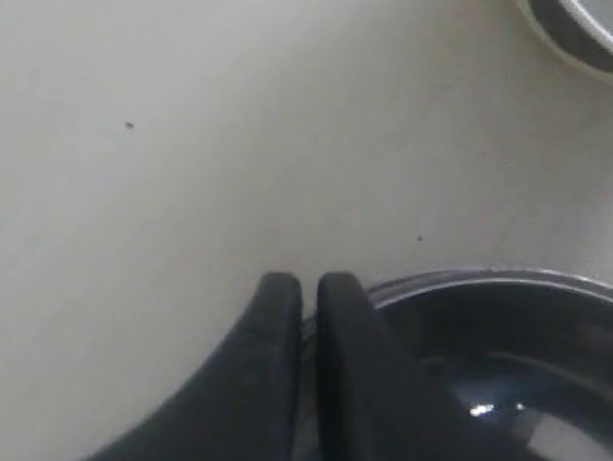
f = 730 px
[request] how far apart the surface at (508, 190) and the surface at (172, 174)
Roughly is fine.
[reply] 10 centimetres
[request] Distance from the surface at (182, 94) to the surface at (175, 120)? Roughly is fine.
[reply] 1 centimetre
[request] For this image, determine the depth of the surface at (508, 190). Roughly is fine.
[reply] 23 centimetres
